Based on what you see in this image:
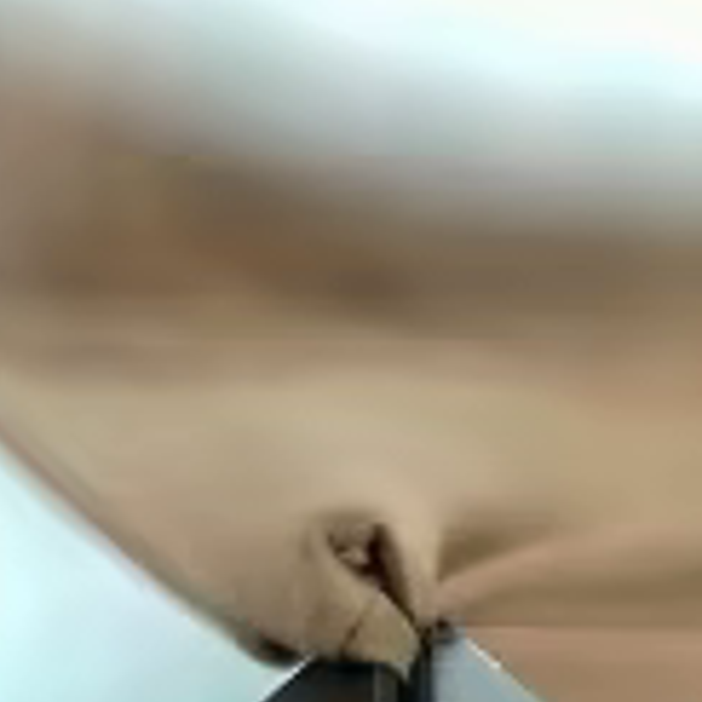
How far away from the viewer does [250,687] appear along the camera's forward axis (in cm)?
42.2

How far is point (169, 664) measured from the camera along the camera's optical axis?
41.3 cm

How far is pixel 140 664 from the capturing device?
41.0cm

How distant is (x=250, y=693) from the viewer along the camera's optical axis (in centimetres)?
42.2

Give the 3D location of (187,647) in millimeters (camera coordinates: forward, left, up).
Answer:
(416, 50, -90)

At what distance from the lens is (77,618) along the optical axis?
0.404 meters

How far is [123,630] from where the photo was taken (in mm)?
409

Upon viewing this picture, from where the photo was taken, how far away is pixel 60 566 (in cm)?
40.4

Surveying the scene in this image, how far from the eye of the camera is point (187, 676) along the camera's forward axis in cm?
41.5

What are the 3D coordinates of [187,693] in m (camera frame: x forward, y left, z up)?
(0.414, 0.050, -0.103)

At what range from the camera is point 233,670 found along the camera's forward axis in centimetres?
42.1

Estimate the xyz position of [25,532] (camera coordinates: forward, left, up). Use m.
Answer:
(0.401, 0.094, -0.052)
